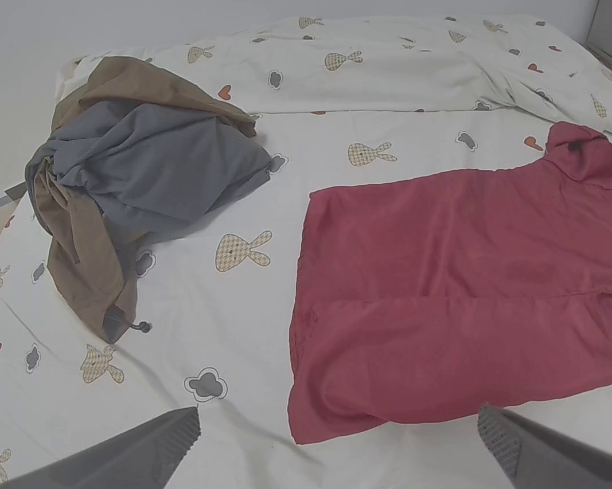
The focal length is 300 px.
1. Camera distance of the spot at 294,37? Tell me briefly.
749 mm or so.
2. At what distance from the camera does the spot at 215,406 appear? Answer in a sentence.
I'd estimate 272 mm.
3. From the camera's point of view, is the spot at 442,399 more than 490 mm away?
no
